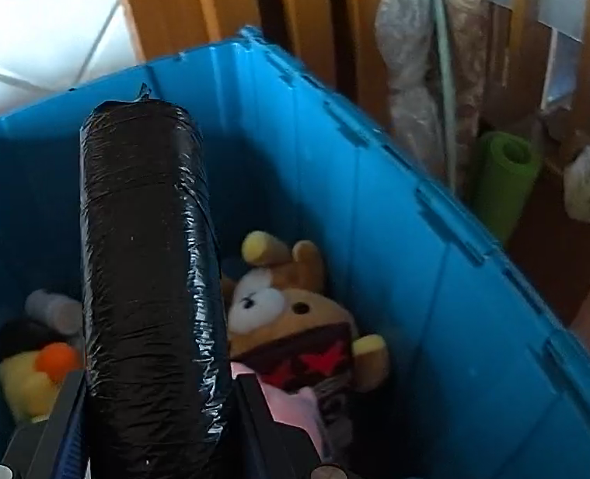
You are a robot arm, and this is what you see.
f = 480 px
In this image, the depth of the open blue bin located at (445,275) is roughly 27.0 cm.
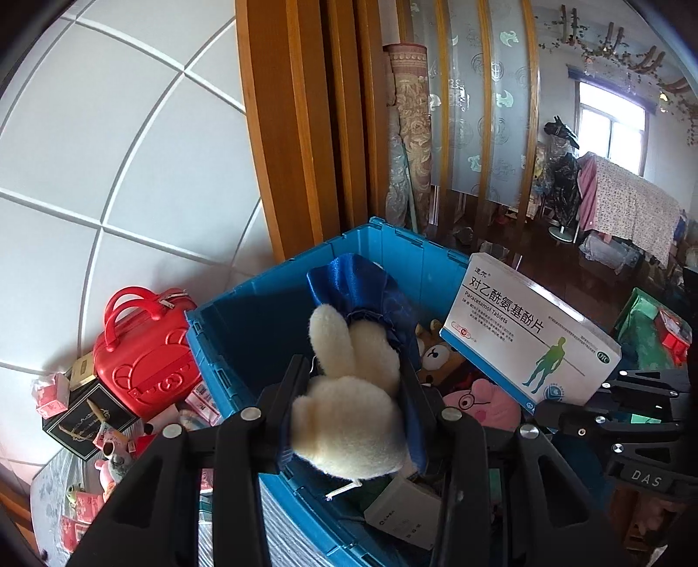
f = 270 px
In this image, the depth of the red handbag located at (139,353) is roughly 41.9 cm.
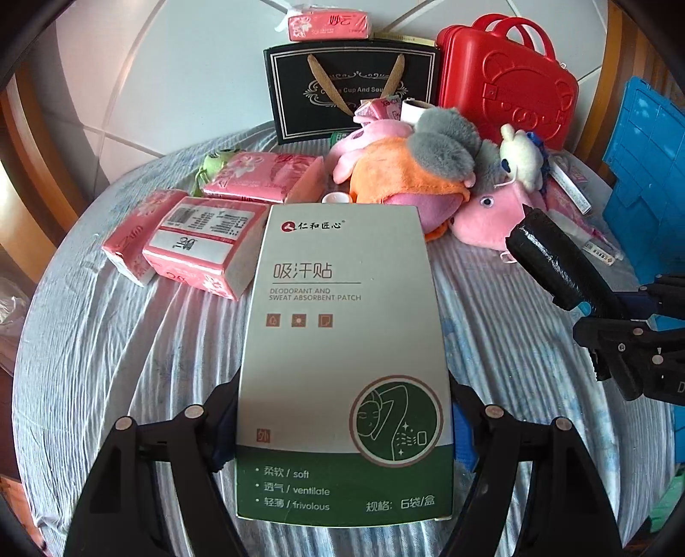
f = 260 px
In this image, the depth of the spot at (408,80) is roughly 32.1 cm.
